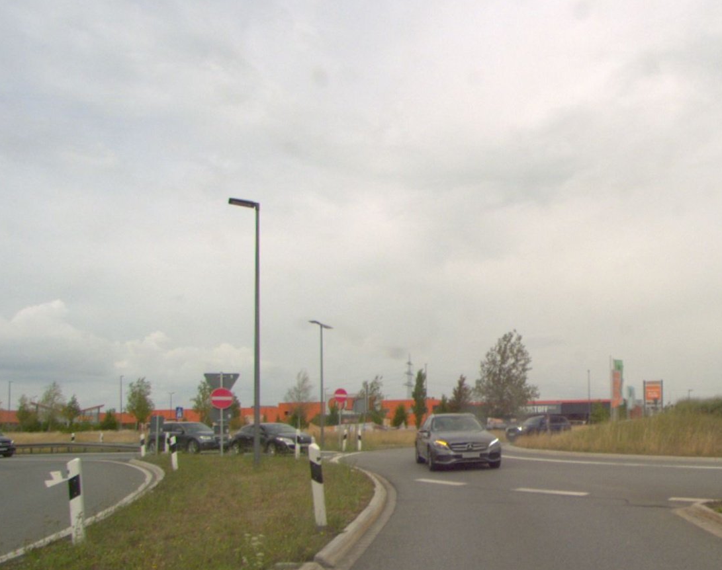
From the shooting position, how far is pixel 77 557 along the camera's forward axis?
7669mm

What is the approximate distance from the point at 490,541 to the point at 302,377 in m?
68.7

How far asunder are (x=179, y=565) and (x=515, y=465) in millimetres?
11044

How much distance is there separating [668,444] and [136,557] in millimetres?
15707

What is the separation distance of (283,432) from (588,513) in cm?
2030

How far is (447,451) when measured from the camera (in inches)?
561

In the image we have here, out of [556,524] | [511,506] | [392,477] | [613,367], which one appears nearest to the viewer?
[556,524]

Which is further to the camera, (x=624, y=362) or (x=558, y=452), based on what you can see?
(x=624, y=362)

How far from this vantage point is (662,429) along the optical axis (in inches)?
779

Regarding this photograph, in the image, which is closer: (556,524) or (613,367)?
(556,524)

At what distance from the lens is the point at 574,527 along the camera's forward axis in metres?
7.43

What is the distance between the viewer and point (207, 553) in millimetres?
6835

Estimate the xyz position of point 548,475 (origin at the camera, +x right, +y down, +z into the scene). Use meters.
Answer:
(4.35, 4.42, 13.38)

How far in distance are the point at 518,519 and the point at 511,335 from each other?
54106 mm

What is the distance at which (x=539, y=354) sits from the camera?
57774mm

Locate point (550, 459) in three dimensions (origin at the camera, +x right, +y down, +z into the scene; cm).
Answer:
(574, 526, 1756)

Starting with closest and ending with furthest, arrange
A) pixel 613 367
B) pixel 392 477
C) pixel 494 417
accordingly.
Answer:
pixel 392 477 < pixel 494 417 < pixel 613 367

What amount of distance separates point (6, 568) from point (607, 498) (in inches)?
327

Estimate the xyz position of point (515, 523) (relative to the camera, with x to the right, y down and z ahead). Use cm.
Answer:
(207, 329, 790)

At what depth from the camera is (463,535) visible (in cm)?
745

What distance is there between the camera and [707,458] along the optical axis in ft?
46.7

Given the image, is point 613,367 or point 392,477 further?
point 613,367

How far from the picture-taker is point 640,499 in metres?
8.99
